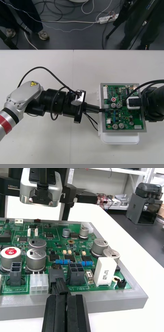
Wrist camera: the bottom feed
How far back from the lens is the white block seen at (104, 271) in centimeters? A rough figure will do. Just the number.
14
